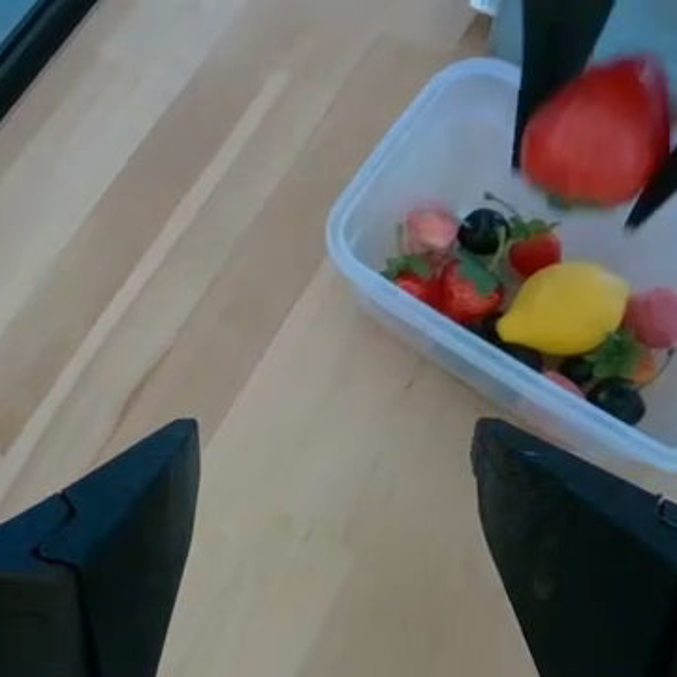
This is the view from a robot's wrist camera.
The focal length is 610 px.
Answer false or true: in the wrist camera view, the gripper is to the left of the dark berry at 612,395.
true
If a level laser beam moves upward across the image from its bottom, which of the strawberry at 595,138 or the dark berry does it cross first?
the dark berry
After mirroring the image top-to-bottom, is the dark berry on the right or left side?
right
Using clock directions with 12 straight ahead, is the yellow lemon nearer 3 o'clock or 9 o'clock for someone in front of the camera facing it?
9 o'clock
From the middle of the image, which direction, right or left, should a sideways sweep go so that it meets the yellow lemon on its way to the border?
right
